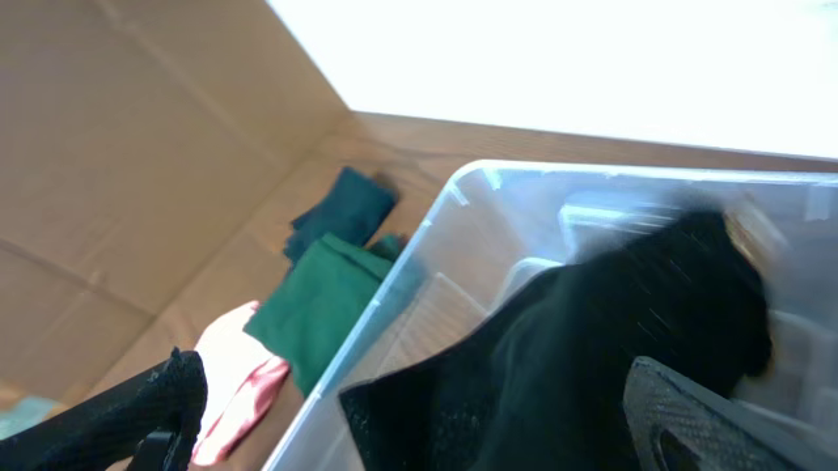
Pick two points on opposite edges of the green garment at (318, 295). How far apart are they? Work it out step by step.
Actual span ≈ 14.9 cm
Edges: (280, 355), (351, 245)
Span in the image = √((351 - 280)² + (355 - 245)²) = 131 px
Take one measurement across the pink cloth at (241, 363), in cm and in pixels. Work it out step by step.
Actual span ≈ 18.2 cm
Edges: (240, 438), (243, 305)
Span in the image = √((243 - 240)² + (438 - 305)²) = 133 px
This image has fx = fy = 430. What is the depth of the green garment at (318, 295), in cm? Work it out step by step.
Depth = focal length · actual span / span in the image = 430 · 14.9 / 131 = 48.9 cm
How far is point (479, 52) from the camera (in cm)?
53.1
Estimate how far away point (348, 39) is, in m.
0.713
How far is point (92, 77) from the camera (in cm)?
68.2
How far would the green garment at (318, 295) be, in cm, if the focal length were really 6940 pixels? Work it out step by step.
Depth = focal length · actual span / span in the image = 6940 · 14.9 / 131 = 789.4 cm
